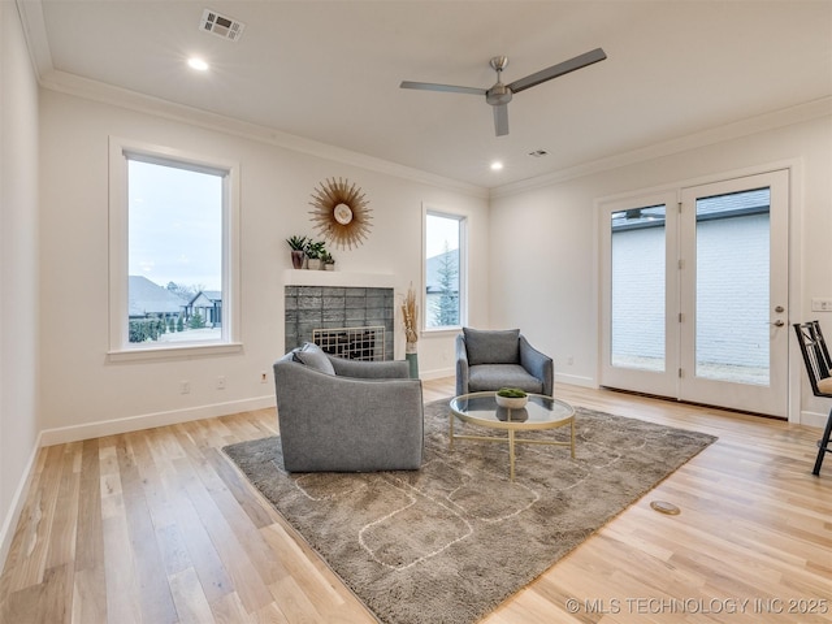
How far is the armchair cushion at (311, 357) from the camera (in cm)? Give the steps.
Edge pixels: (293, 350), (335, 374)
Actual size ~ 31.5 cm
Apparent size = sqrt((335 - 293)**2 + (374 - 350)**2) = 48 px
Focal length ~ 400 px
Depth = focal length * actual size / apparent size = 400 * 31.5 / 48 = 262.5 cm
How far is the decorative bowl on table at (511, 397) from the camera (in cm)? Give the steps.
Edge pixels: (495, 398), (528, 399)
Actual size ~ 21.9 cm
Apparent size = sqrt((528 - 495)**2 + (399 - 398)**2) = 33 px
Depth = focal length * actual size / apparent size = 400 * 21.9 / 33 = 265.5 cm
